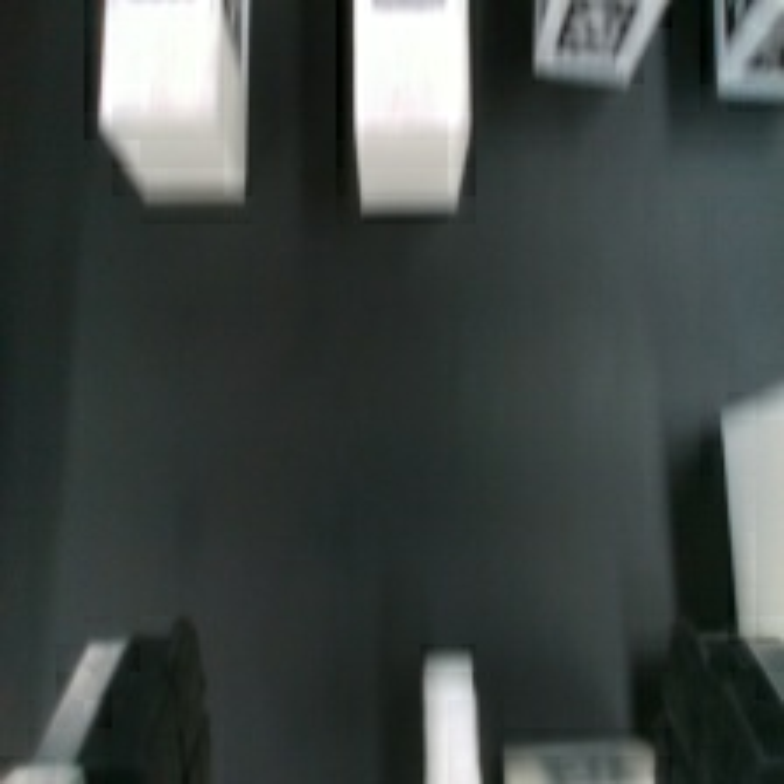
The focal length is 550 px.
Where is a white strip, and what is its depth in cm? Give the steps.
Location: (449, 719)
Endpoints: (425, 717), (477, 717)
Apparent span = 477 - 425 = 52 px
Real span ≈ 1.3 cm
Distance = focal length × real span / apparent span = 550 × 1.3 / 52 = 13.8 cm
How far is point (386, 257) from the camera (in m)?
0.171
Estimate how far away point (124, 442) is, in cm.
16.4
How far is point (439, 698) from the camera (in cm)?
14.0
